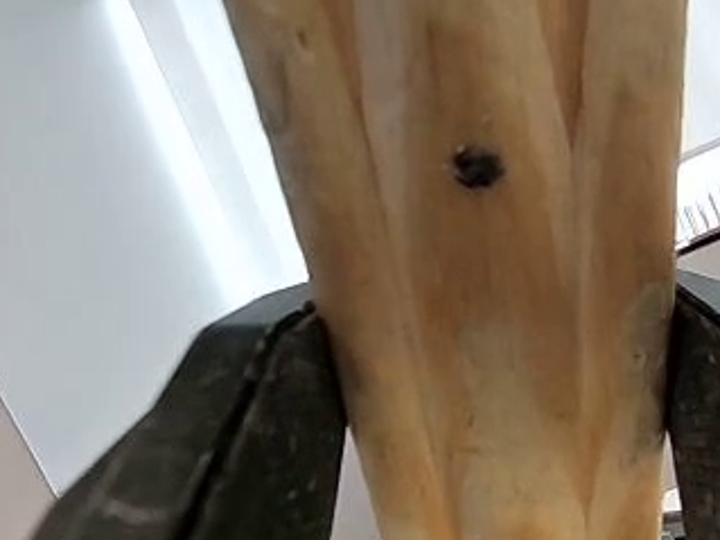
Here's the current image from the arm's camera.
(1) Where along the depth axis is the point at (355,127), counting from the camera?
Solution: 2.8 inches.
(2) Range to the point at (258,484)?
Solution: 2.7 inches.
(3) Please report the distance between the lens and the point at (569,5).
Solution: 2.5 inches.
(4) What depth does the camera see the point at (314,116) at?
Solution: 2.8 inches.
